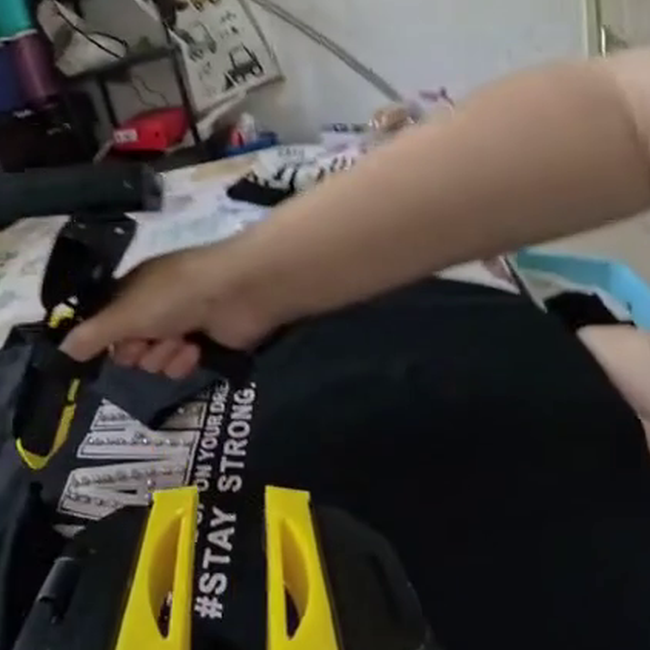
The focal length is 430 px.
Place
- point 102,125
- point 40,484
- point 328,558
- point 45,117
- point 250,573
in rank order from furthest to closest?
1. point 102,125
2. point 45,117
3. point 40,484
4. point 250,573
5. point 328,558

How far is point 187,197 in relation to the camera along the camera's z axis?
38.99 inches

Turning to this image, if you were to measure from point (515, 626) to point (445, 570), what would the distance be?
0.192 ft

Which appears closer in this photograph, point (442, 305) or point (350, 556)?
point (350, 556)

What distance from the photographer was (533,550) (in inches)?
10.16

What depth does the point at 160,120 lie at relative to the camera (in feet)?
5.909

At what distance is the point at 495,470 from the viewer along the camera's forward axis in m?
0.314

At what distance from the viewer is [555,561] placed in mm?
251

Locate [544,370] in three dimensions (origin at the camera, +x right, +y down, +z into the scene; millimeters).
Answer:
(220, 31, 416)

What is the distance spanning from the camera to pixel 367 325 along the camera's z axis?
1.545 feet

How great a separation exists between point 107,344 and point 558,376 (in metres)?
0.400

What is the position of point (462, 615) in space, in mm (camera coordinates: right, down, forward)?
(95, 166, 220)

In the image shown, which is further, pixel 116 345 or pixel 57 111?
pixel 57 111

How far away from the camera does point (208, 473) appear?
0.311 m

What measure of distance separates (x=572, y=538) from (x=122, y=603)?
0.314m

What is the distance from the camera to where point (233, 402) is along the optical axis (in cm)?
37.8

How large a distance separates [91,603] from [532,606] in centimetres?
27.3

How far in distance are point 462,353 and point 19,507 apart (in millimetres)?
436

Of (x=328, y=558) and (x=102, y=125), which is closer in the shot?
(x=328, y=558)

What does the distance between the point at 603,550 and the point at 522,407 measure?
5.63 inches

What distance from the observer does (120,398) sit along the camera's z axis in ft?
1.240

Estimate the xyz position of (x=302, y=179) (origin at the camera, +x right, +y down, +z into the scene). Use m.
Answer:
(-0.028, -0.234, 0.700)

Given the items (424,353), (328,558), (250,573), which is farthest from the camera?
(424,353)
